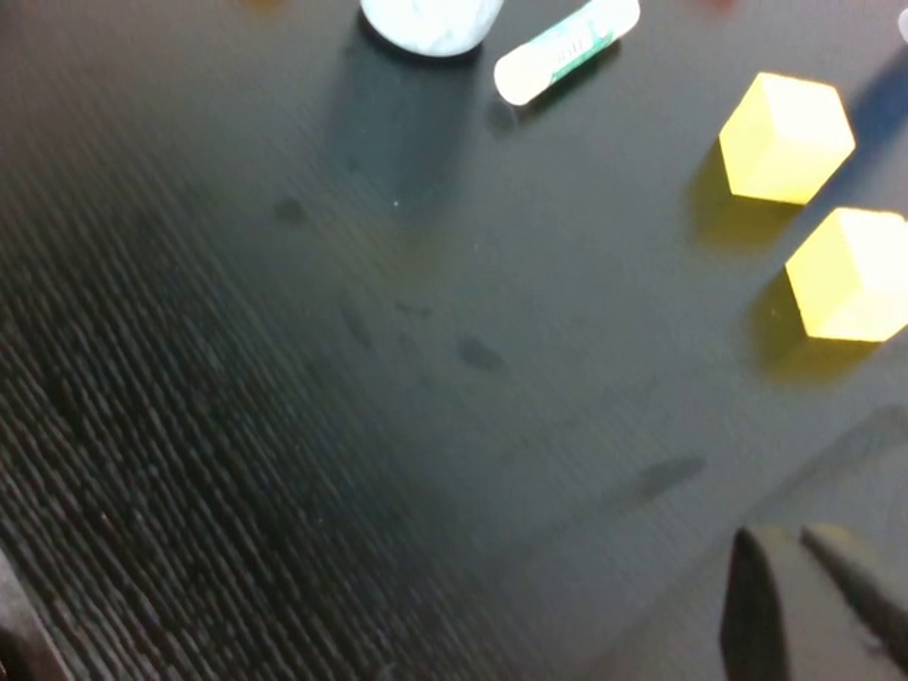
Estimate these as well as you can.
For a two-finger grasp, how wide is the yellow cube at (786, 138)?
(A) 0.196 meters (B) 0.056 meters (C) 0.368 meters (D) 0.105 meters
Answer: B
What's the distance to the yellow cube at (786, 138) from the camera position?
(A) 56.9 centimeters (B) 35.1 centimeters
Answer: B
